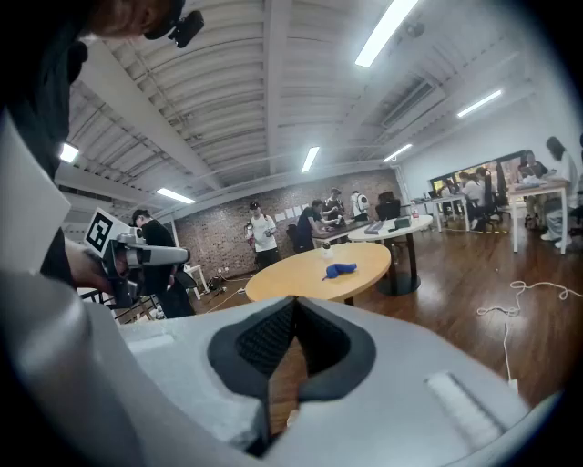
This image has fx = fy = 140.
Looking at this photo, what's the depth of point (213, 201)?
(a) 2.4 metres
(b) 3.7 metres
(b) 3.7 metres
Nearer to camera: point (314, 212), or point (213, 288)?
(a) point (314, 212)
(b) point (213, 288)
(a) point (314, 212)
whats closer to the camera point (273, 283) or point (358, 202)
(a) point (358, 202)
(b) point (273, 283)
(b) point (273, 283)
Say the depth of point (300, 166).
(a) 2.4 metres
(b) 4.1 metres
(b) 4.1 metres
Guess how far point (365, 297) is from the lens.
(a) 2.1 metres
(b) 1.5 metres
(b) 1.5 metres
